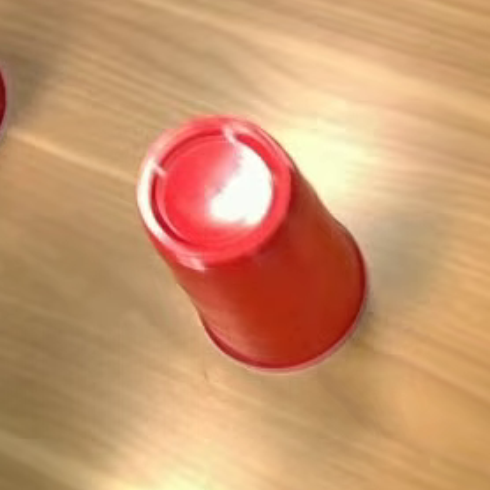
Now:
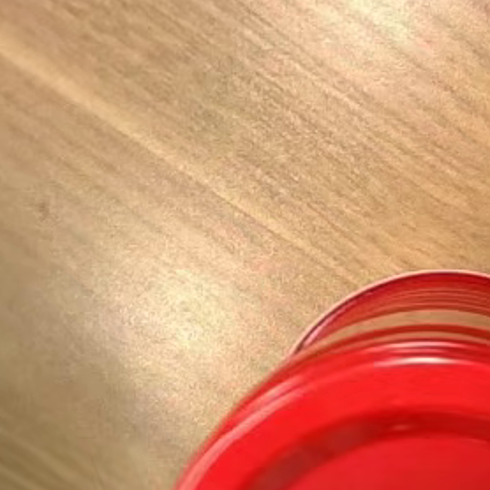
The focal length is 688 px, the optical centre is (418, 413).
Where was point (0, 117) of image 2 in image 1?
[63, 180]
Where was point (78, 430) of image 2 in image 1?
[104, 310]
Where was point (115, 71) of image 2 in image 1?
[113, 153]
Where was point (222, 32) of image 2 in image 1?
[159, 130]
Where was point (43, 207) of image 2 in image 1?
[83, 213]
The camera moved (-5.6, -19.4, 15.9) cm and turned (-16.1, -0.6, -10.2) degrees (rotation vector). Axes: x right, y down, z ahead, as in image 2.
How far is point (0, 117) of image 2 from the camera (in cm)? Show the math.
Match in image 1: (63, 180)
Lens distortion: too large to triangulate
Depth by eye ≈ 17.8 cm
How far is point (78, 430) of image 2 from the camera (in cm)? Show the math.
Match in image 1: (104, 310)
Lens distortion: small
Without the rotation = (104, 310) rotated by (16.1, 0.6, 10.2) degrees = (125, 39)
Disparity in y = 39 − 430 = -391 px
Pixels from centre = 39 − 413 = -374 px
Depth = (focal length × move down − pixels from centre × move ahead) ÷ disparity = (688 × (-19.4) − (-374) × 15.9) ÷ (-391) = (-13347.2 − (-5946.6)) ÷ (-391) = -7400.6 ÷ (-391) = 18.9 cm
